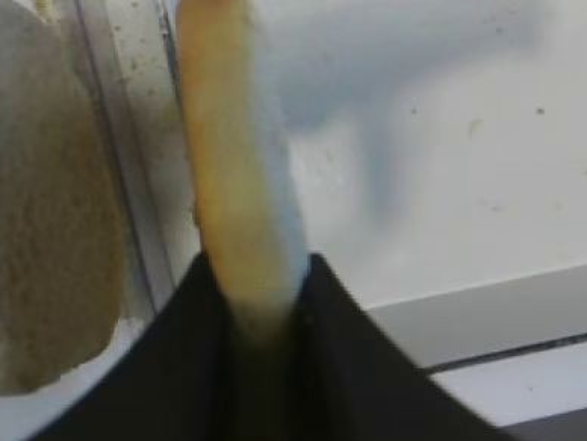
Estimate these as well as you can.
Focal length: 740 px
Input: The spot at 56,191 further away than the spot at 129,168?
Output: no
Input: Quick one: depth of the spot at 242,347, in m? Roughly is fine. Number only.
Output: 0.11
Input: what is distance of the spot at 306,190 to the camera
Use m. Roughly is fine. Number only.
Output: 0.22
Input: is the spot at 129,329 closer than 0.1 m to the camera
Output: no
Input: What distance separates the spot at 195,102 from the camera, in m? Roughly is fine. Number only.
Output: 0.11
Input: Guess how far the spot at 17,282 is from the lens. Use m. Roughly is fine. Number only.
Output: 0.14
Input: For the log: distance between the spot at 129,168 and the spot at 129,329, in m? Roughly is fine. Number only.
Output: 0.05
